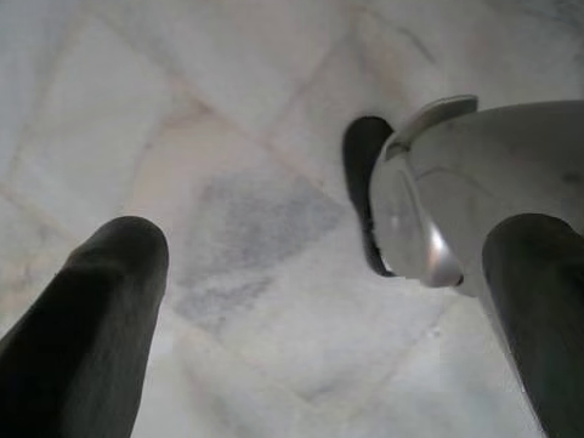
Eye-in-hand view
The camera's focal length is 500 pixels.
<question>Next, the distance between pixel [44, 266] and pixel [429, 131]. Give it in millimetres. Leave out the unit.</question>
<answer>555</answer>
<question>Next, the distance between pixel [196, 369] and pixel [367, 98]. Give it in millimetres. Leave out the unit.</question>
<answer>398</answer>
<question>Next, the distance between pixel [306, 341] and pixel [160, 158]. Give it in millimetres. Leave out the unit.</question>
<answer>286</answer>
<question>Where along the depth axis is pixel [44, 266], counting from the camera (millimetres)? Leave out the unit.</question>
<answer>631</answer>
<question>Is distance camera to pixel [367, 98] smaller than 400 mm?</question>
<answer>no</answer>
<question>farther from camera: pixel [119, 101] than pixel [429, 131]?</question>
<answer>yes</answer>
<question>Work out how far pixel [160, 158] is from the camera's viewpoint. Give it in millimetres. Leave out the unit.</question>
<answer>589</answer>
